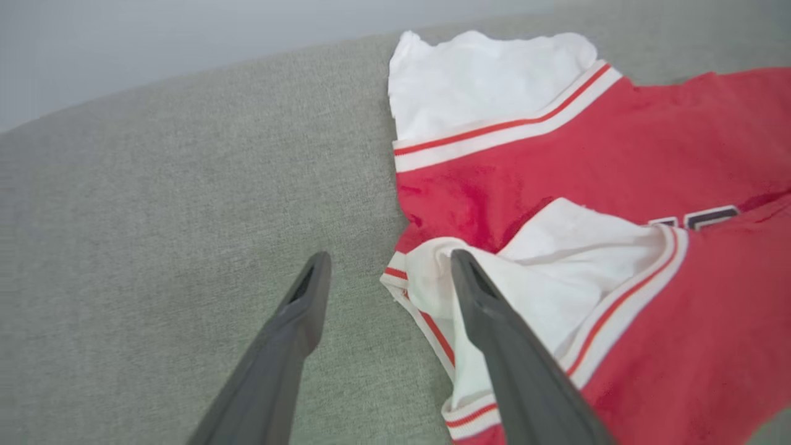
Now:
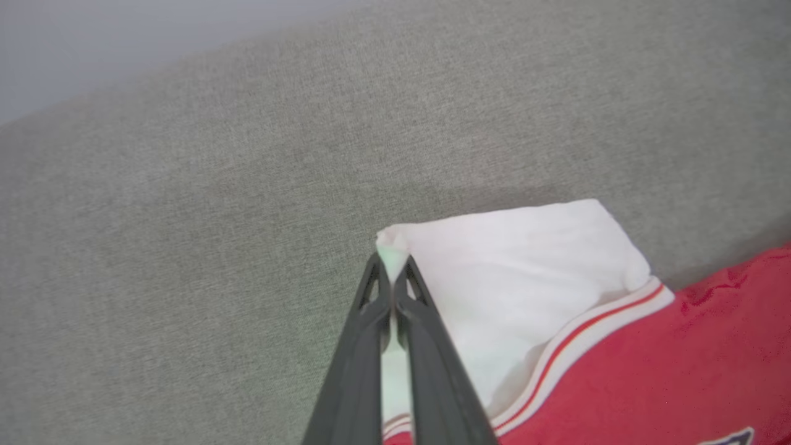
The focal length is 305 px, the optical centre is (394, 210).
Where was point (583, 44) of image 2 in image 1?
[603, 41]
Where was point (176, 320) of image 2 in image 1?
[261, 239]
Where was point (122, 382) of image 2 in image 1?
[196, 300]
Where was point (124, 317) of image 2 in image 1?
[209, 238]
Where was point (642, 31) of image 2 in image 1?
[647, 34]
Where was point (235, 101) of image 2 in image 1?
[329, 71]
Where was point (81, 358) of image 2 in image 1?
[155, 277]
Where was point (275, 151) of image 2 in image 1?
[361, 105]
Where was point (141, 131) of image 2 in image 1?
[246, 90]
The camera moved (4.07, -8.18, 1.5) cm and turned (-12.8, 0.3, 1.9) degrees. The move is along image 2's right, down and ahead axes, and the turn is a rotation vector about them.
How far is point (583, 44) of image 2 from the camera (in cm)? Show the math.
Match in image 1: (603, 41)
Lens distortion: small
With the camera's turn undone = (603, 41) rotated by (12.8, -0.3, -1.9) degrees = (629, -70)
Disparity in y = -70 − 44 = -114 px
Pixels from centre = -70 − 210 = -280 px
Depth = (focal length × move down − pixels from centre × move ahead) ÷ disparity = (305 × (-8.18) − (-280) × 1.5) ÷ (-114) = (-2494.9 − (-420)) ÷ (-114) = -2074.9 ÷ (-114) = 18.2 cm
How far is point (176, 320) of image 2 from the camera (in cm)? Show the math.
Match in image 1: (261, 239)
Lens distortion: small
With the camera's turn undone = (261, 239) rotated by (12.8, -0.3, -1.9) degrees = (259, 175)
Disparity in y = 175 − 320 = -145 px
Pixels from centre = 175 − 210 = -35 px
Depth = (focal length × move down − pixels from centre × move ahead) ÷ disparity = (305 × (-8.18) − (-35) × 1.5) ÷ (-145) = (-2494.9 − (-52.5)) ÷ (-145) = -2442.4 ÷ (-145) = 16.8 cm
